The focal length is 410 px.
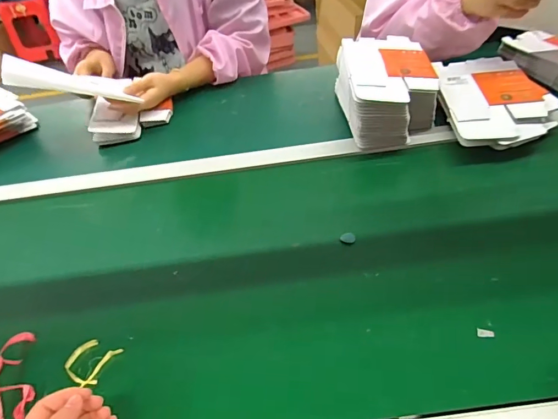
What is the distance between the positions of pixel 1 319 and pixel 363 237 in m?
0.45

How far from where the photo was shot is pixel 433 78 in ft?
2.16

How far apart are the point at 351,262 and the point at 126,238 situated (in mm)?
326

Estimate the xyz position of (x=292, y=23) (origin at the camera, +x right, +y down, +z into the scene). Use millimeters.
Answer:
(86, -1121, 2454)

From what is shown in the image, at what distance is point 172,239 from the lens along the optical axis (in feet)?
1.88

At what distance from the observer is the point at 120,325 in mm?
468

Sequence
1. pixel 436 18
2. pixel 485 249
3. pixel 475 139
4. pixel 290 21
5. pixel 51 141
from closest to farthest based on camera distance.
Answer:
pixel 485 249
pixel 475 139
pixel 436 18
pixel 51 141
pixel 290 21

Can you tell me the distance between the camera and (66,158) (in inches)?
30.53

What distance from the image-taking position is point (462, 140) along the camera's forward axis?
60.5cm

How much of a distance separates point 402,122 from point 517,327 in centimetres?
33.9

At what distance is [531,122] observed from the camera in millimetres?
606

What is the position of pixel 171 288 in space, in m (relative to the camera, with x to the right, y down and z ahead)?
(-0.131, 0.096, 0.499)

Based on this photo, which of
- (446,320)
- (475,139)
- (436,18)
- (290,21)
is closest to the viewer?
(446,320)

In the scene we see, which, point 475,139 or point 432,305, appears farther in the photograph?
point 475,139

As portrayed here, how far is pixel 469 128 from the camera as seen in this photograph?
0.60 metres

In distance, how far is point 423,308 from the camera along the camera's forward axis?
44.3 cm

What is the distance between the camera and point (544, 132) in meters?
0.59

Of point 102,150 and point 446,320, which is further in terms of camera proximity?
point 102,150

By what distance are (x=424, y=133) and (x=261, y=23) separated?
1.562ft

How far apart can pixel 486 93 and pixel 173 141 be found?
1.799ft

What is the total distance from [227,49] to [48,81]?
346 mm

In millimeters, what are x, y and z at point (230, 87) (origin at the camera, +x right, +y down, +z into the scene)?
(-105, -265, 890)
